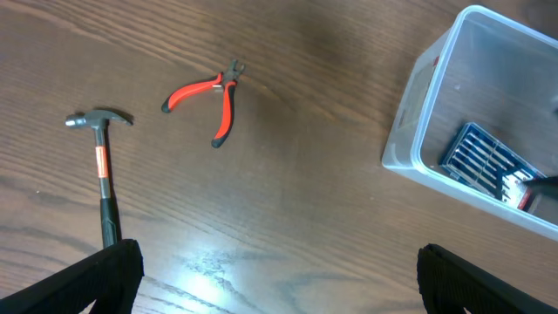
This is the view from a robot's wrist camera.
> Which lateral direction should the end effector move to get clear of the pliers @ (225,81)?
Right
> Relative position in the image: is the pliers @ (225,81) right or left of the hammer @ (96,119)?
Right
